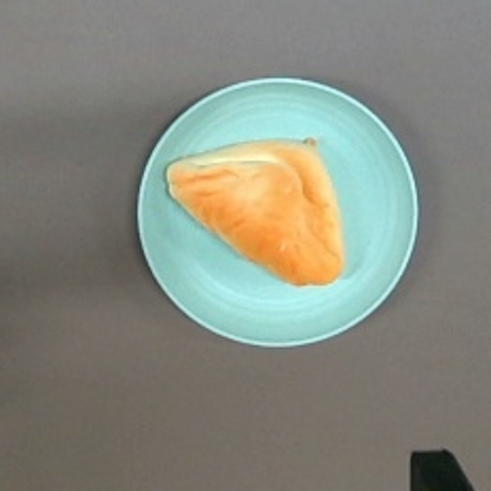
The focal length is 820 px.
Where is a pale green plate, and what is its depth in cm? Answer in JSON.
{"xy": [227, 293], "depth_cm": 61.0}
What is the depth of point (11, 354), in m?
0.641
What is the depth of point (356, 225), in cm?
59.7
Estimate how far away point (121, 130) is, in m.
0.598
